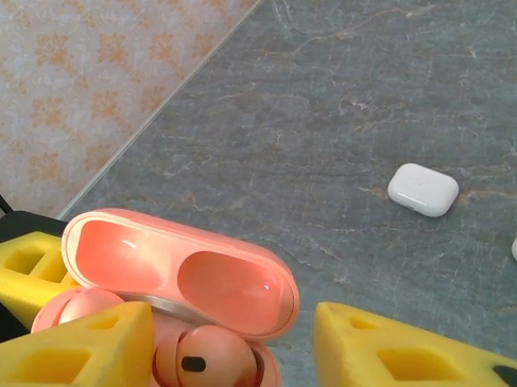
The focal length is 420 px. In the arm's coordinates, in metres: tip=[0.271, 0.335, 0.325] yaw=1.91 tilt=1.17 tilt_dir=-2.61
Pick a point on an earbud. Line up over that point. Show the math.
Earbud: pixel (207, 362)
Where the gripper would land: (241, 326)
Gap right in the picture ≈ -0.005 m
Gap up in the picture ≈ -0.009 m
Picture right, in the arm's axes = (cos(yaw), sin(yaw)) = (cos(1.91), sin(1.91)) = (-0.333, 0.943)
Picture up, in the arm's axes = (-sin(yaw), cos(yaw)) = (-0.943, -0.333)
Move = gap right * picture right + gap up * picture up = -0.005 * (-0.333, 0.943) + (-0.009) * (-0.943, -0.333) = (0.010, -0.002) m
Target = tip + move = (0.271, 0.335) + (0.010, -0.002) = (0.281, 0.333) m
Distance to move = sqrt(0.010^2 + (-0.002)^2) = 0.010 m
Lined up before the move (within 0.02 m)? 0.010 < 0.02, so yes
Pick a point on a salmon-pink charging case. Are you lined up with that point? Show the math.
Salmon-pink charging case: pixel (223, 280)
Where the gripper would land: (241, 326)
Gap right in the picture ≈ -0.003 m
Gap up in the picture ≈ 0.012 m
Picture right, in the arm's axes = (cos(yaw), sin(yaw)) = (cos(1.91), sin(1.91)) = (-0.333, 0.943)
Picture up, in the arm's axes = (-sin(yaw), cos(yaw)) = (-0.943, -0.333)
Move = gap right * picture right + gap up * picture up = -0.003 * (-0.333, 0.943) + 0.012 * (-0.943, -0.333) = (-0.010, -0.007) m
Target = tip + move = (0.271, 0.335) + (-0.010, -0.007) = (0.261, 0.328) m
Distance to move = sqrt((-0.010)^2 + (-0.007)^2) = 0.012 m
Lined up (within 0.02 m)? 0.012 < 0.02, so yes
